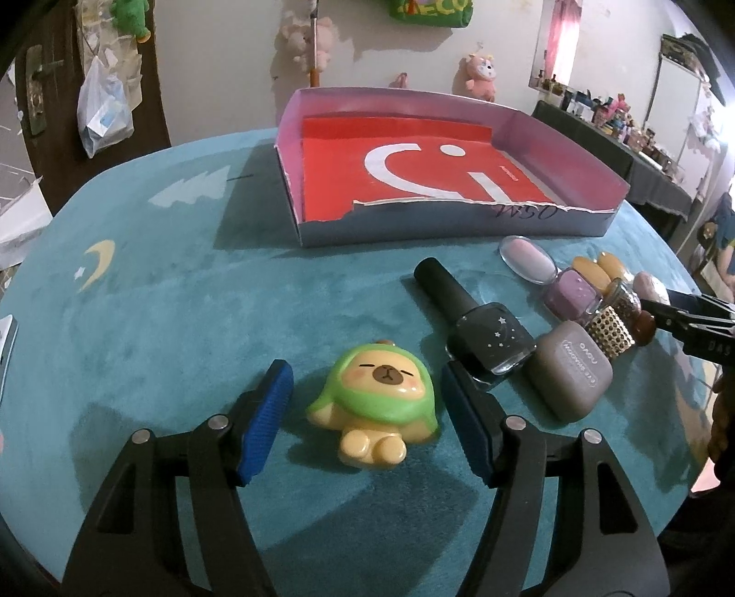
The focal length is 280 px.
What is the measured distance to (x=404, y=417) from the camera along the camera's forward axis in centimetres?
8.1

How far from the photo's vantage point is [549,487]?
85 millimetres

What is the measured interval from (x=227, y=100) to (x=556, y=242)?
4.236 feet

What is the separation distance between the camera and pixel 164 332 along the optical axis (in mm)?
129

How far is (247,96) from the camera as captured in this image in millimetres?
914

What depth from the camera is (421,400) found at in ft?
0.279

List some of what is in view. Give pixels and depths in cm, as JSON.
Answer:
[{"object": "red floor", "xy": [432, 179], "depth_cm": 24.9}, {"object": "taupe case", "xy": [570, 372], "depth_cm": 10.6}, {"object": "black nail polish bottle", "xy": [478, 321], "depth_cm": 12.3}]

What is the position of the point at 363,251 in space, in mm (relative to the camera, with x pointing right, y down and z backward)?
(-1, -26, -177)

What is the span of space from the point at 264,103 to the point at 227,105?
17.1cm

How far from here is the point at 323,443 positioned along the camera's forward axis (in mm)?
103

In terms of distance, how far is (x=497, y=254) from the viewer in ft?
0.604

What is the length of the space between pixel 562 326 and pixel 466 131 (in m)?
0.309

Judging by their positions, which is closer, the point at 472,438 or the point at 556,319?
the point at 472,438

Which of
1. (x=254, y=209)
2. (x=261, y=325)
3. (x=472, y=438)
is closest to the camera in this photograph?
(x=472, y=438)

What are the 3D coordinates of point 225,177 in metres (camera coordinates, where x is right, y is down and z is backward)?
(-0.141, -0.117, -0.245)

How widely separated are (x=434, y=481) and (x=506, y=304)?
10.9 centimetres

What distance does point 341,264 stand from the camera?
0.169 metres

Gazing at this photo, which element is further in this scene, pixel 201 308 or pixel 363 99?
pixel 363 99
